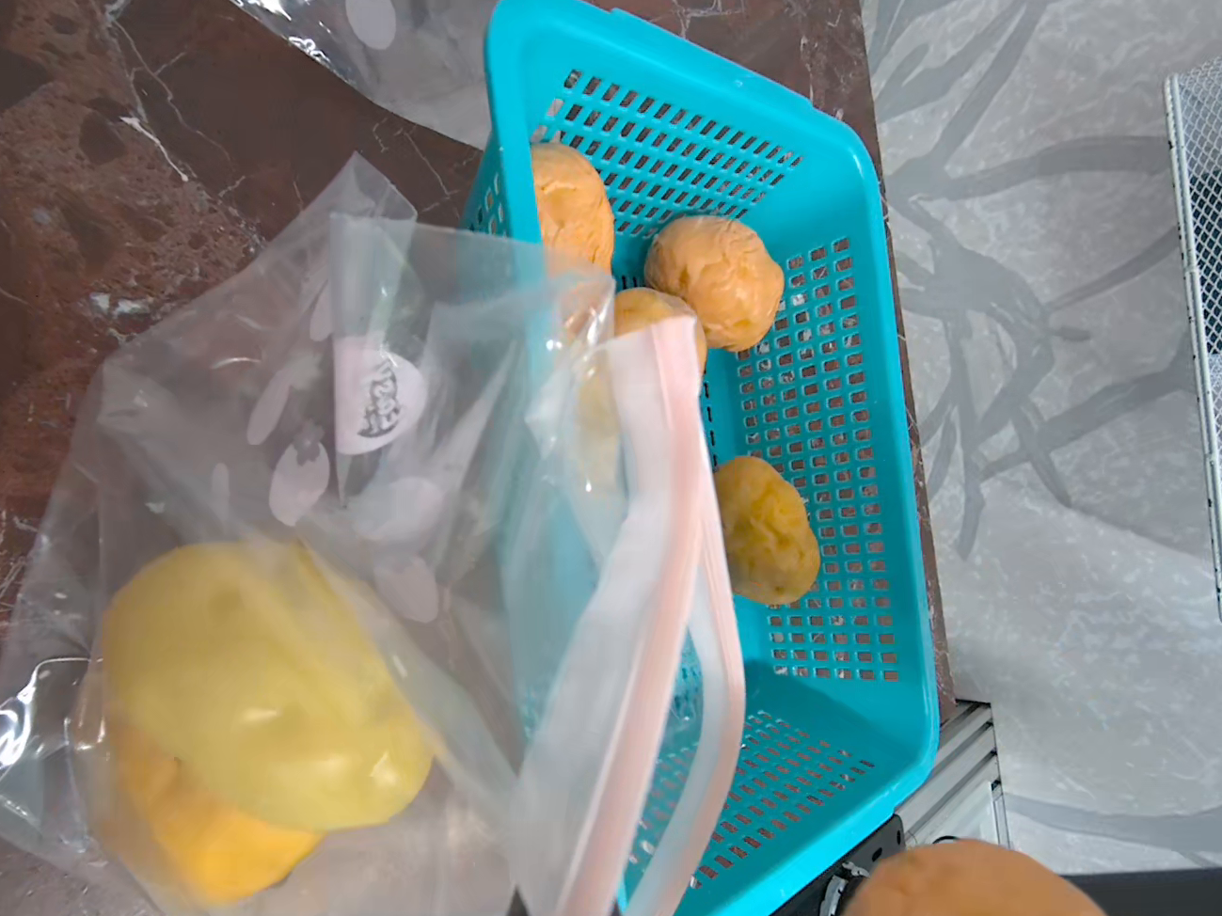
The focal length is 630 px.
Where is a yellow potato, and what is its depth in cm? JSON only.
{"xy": [772, 548], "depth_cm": 36.6}
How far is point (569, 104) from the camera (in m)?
0.271
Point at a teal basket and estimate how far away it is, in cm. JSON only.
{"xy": [697, 136], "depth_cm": 31.3}
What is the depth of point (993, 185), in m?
0.590
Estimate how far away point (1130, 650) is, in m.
0.568
